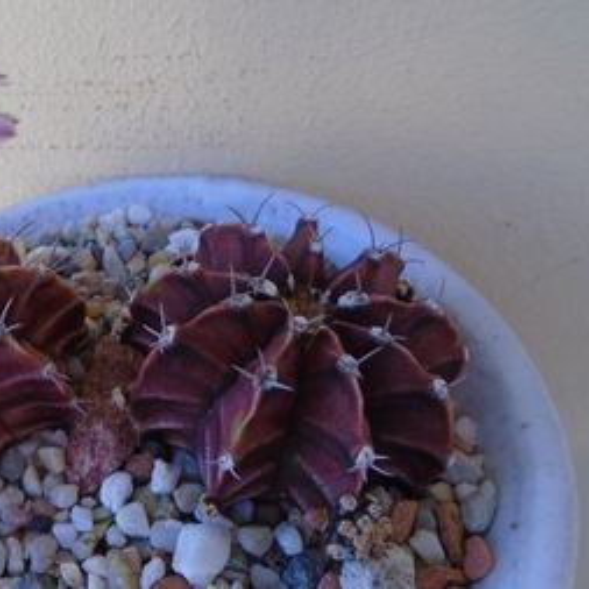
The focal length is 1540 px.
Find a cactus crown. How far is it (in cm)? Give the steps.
Position in the image: (294, 368)
Edge pixels: (133, 322), (450, 413)
Apparent span = sqrt((450 - 133)^2 + (413 - 322)^2) = 330 px
Actual span ≈ 5.9 cm
Depth = focal length * actual span / apparent span = 1540 * 5.9 / 330 = 27.5 cm
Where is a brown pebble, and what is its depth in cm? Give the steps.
Position in the image: (450, 529)
Edge pixels: (443, 501), (457, 564)
Apparent span = sqrt((457 - 443)^2 + (564 - 501)^2) = 65 px
Actual span ≈ 1.2 cm
Depth = focal length * actual span / apparent span = 1540 * 1.2 / 65 = 28.4 cm
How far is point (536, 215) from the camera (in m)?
0.348
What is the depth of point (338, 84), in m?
0.332
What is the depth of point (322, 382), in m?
0.271
